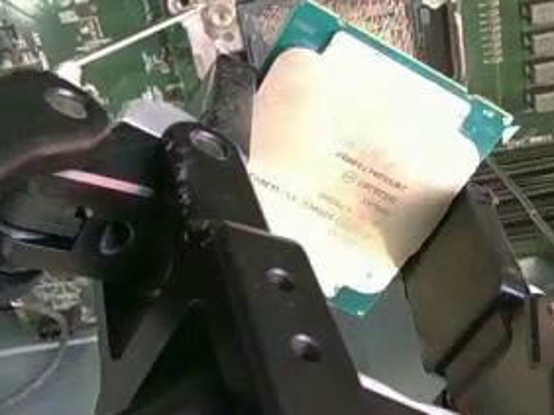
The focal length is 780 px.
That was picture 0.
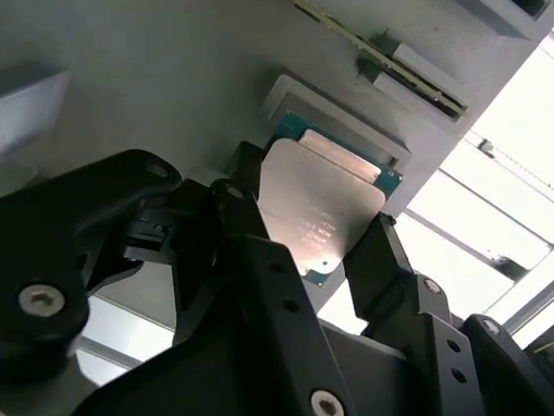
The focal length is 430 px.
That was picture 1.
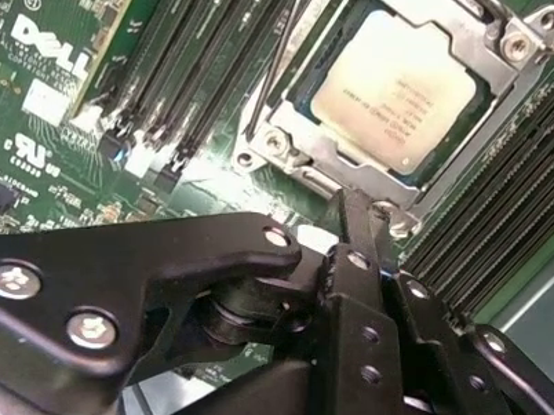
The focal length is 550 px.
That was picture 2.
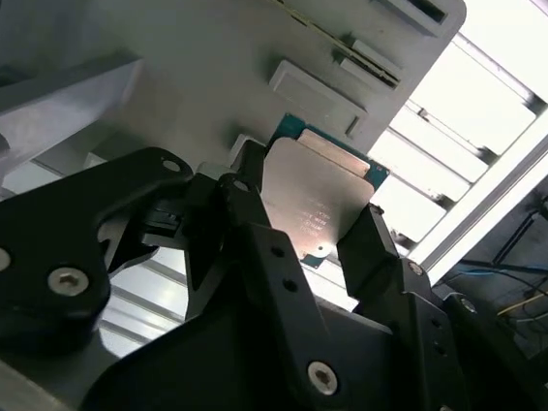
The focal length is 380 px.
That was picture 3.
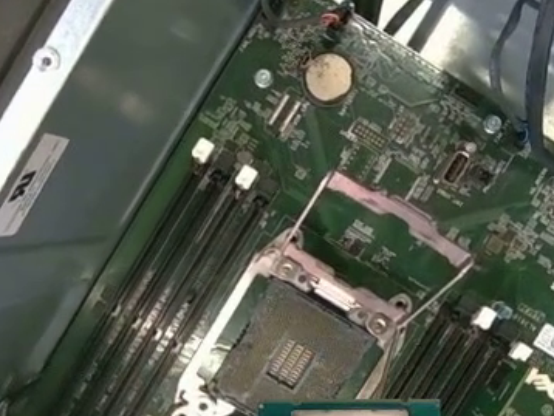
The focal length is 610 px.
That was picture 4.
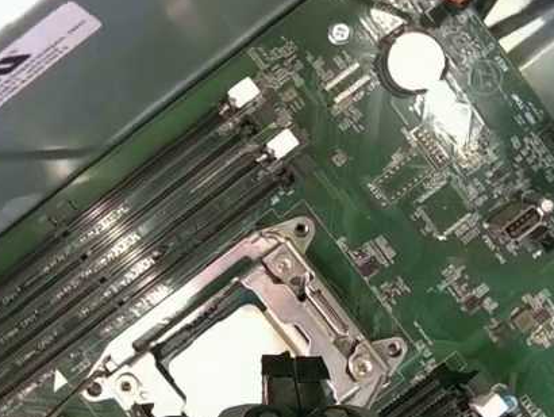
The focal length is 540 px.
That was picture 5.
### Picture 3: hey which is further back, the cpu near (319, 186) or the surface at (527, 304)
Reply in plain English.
The surface at (527, 304) is further.

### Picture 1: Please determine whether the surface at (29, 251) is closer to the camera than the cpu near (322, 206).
yes

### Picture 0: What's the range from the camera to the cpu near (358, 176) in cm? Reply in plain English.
14.4 cm from the camera.

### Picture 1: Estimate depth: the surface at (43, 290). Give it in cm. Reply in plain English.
Its depth is about 6.4 cm.

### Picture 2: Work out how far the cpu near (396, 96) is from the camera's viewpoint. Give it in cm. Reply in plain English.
About 18.0 cm from the camera.

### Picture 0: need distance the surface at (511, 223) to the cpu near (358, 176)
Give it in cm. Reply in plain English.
I'd say 16.8 cm.

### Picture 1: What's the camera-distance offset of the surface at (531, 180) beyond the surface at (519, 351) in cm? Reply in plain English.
The surface at (531, 180) is farther by 8.1 cm.

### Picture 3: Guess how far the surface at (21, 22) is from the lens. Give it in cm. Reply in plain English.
21.1 cm, roughly.

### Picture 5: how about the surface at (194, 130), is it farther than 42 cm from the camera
no

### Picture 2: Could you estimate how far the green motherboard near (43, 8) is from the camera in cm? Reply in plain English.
It's 18.5 cm away.

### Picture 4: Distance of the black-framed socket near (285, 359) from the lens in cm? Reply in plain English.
Maybe 26.7 cm.

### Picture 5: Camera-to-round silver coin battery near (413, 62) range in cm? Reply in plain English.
Maybe 18.4 cm.

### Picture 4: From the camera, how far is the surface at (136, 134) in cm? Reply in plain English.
It's roughly 22.1 cm from the lens.

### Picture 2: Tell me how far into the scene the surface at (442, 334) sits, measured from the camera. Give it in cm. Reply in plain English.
Roughly 10.5 cm.

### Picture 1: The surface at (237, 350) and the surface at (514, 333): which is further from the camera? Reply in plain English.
It would be the surface at (514, 333).

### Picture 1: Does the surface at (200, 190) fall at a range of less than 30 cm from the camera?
yes

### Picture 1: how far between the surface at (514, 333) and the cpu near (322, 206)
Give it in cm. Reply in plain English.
I'd say 15.0 cm.

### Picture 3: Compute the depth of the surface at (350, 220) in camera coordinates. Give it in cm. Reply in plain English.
Close to 14.5 cm.

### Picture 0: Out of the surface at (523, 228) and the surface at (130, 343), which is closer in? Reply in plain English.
The surface at (130, 343) is in front.

